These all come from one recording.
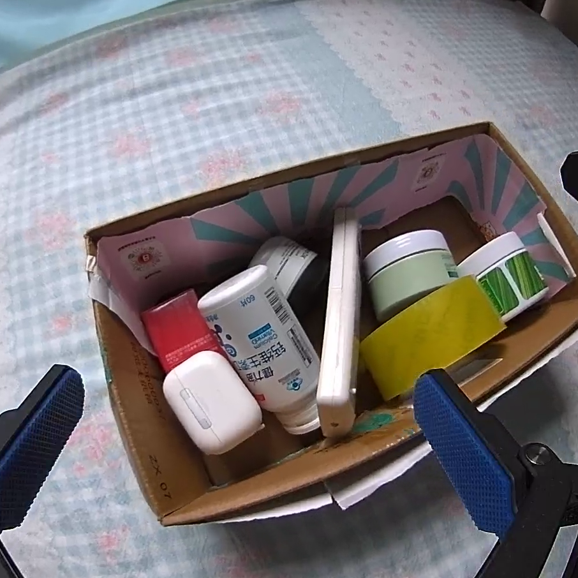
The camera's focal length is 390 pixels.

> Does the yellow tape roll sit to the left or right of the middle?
Right
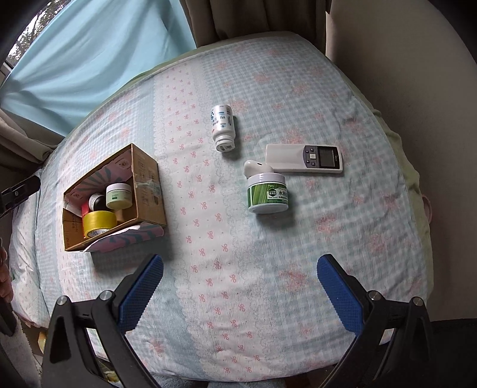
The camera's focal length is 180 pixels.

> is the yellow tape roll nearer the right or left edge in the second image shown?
Left
